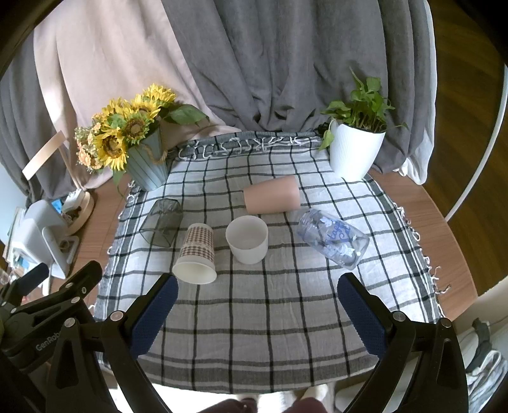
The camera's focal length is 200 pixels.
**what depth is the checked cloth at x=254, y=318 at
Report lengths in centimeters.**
28.1

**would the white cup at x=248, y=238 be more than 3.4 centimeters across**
Yes.

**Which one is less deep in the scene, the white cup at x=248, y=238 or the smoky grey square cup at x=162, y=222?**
white cup

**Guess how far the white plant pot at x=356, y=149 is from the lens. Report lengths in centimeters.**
38.7

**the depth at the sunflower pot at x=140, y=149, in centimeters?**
37.9

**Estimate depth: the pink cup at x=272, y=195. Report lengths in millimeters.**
371

